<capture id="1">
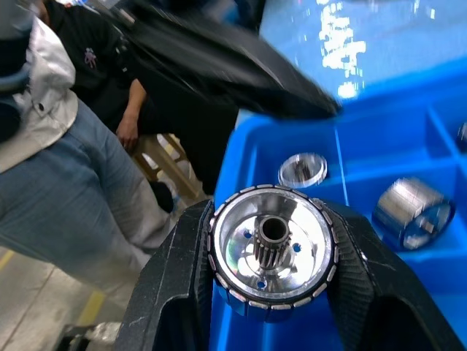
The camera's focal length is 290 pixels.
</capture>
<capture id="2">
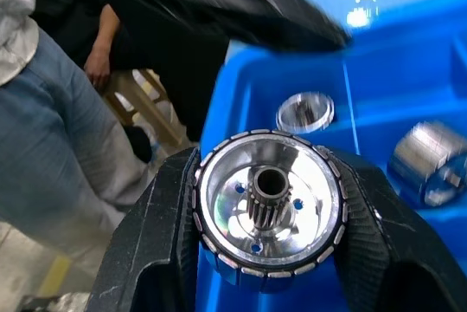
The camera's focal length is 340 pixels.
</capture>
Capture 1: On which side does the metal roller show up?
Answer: right
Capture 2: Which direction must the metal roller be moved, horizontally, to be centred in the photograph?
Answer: left
